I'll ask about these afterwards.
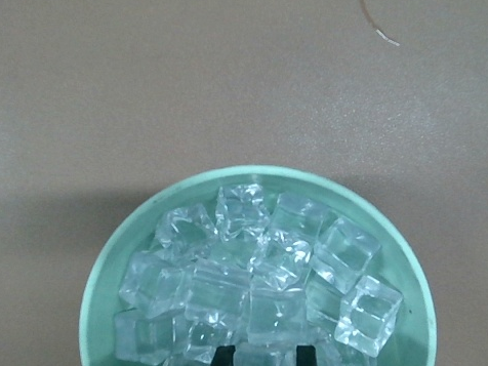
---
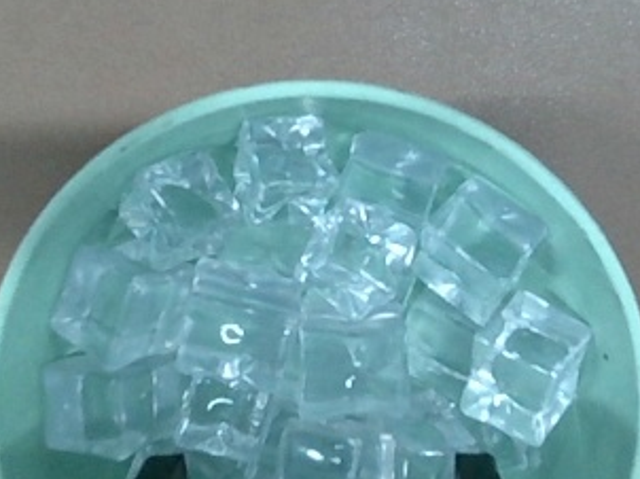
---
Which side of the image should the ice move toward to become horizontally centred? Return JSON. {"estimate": "left"}
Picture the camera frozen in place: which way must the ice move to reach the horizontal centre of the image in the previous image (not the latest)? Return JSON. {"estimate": "left"}
